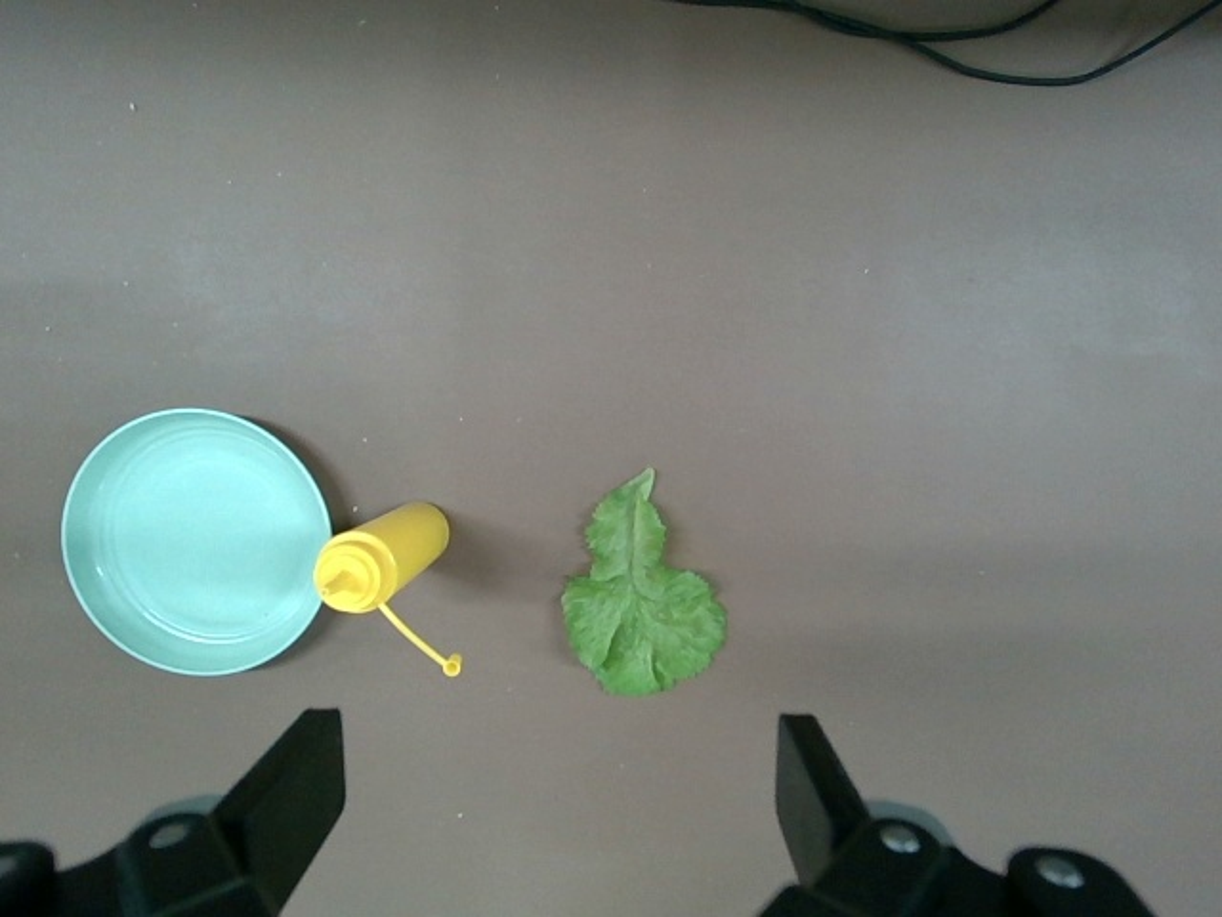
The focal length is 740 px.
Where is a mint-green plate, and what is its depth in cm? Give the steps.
Location: (197, 526)
Opposite edges: (173, 672), (214, 411)
Size in the image = √((214 − 173)² + (672 − 411)²) = 264 px
True size ≈ 19.7 cm
Distance from the camera = focal length × true size / size in the image = 740 × 19.7 / 264 = 55.2 cm
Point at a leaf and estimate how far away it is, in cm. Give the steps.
Location: (642, 619)
Opposite edges: (592, 519), (675, 680)
Size in the image = √((675 − 592)² + (680 − 519)²) = 181 px
True size ≈ 14.0 cm
Distance from the camera = focal length × true size / size in the image = 740 × 14.0 / 181 = 57.2 cm
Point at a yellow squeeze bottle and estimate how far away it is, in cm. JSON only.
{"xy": [375, 558], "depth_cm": 41.2}
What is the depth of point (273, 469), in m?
0.545
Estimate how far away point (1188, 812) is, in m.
0.574
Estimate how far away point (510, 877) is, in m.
0.587
